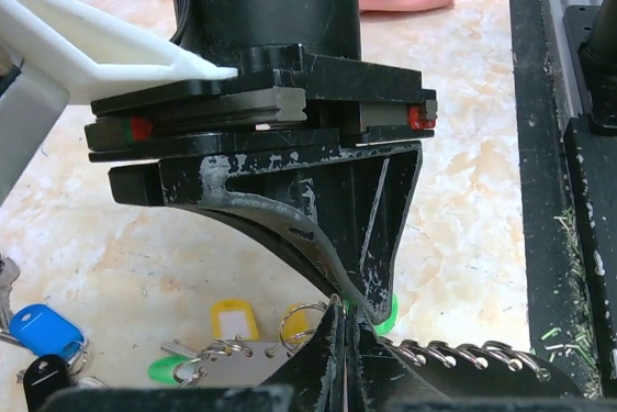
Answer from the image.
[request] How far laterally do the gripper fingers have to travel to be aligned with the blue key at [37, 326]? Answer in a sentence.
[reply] The left/right gap between the gripper fingers and the blue key at [37, 326] measures 17.1 centimeters to the left.
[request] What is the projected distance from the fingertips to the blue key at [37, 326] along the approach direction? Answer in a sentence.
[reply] Moving straight along its axis, the tool tip reaches the level of the blue key at [37, 326] after 4.0 centimeters.
